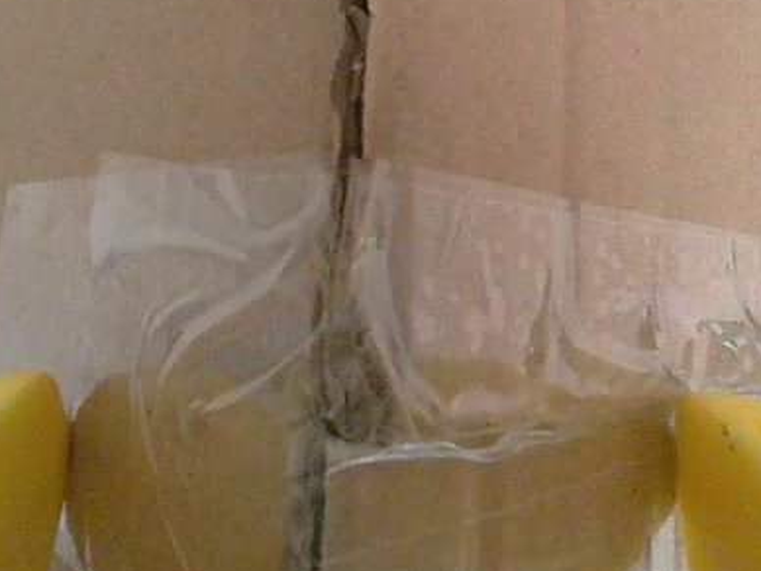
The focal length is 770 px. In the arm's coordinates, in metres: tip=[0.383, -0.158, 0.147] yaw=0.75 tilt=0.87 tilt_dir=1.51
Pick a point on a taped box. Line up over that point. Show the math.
Taped box: at (403, 136)
Where the gripper would land: (365, 426)
Error right in the image ≈ -0.016 m, ignoring height (the point only appears right of the landing spot because of the viewpoint)
Error up in the image ≈ 0.033 m
Image right, in the arm's axes = (cos(yaw), sin(yaw)) = (cos(0.75), sin(0.75)) = (0.732, 0.682)
Image up, in the arm's axes = (-sin(yaw), cos(yaw)) = (-0.682, 0.732)
Move = error right × image right + error up × image up = -0.016 × (0.732, 0.682) + 0.033 × (-0.682, 0.732) = (-0.034, 0.013) m
Target = tip + move = (0.383, -0.158) + (-0.034, 0.013) = (0.349, -0.145) m
Length of the move = √((-0.034)² + 0.013²) = 0.036 m
Already lined up (within 0.02 m)? 0.036 ≥ 0.02, so no
